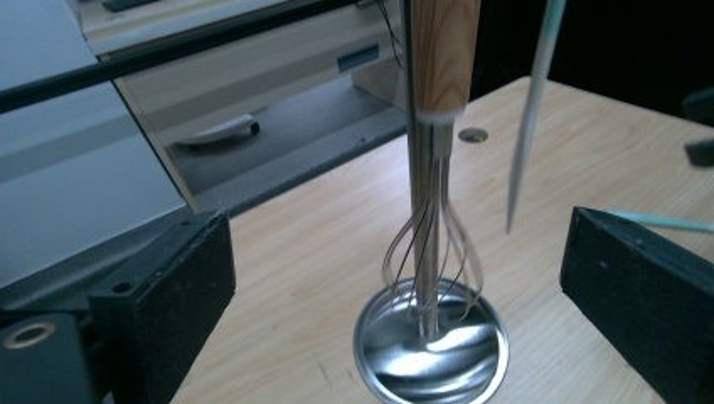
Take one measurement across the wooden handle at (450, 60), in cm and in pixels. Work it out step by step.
Real span ≈ 2.9 cm
Edge pixels: (413, 60), (472, 60)
Apparent span = 472 - 413 = 59 px
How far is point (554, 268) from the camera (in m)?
0.400
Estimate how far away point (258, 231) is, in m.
0.515
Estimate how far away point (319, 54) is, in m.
1.487
